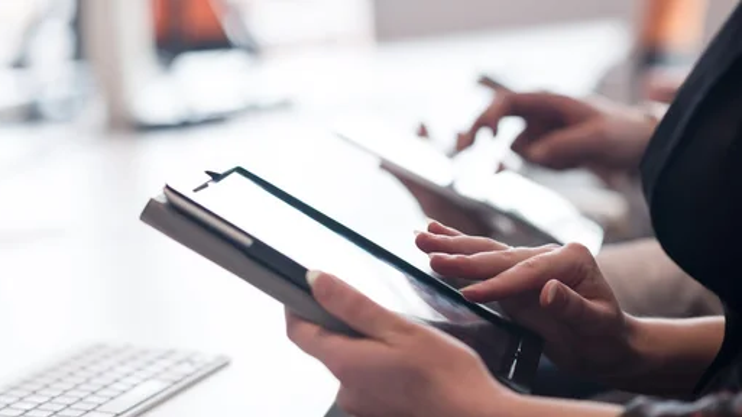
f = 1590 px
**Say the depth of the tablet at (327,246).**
About 37.3 in

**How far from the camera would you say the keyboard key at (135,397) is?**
About 38.2 in

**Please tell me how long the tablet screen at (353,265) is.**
About 8.1 in

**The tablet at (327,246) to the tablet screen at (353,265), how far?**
About 0.8 in

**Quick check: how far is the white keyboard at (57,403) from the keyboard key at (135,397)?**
About 1.9 in

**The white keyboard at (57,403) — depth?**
About 37.8 in

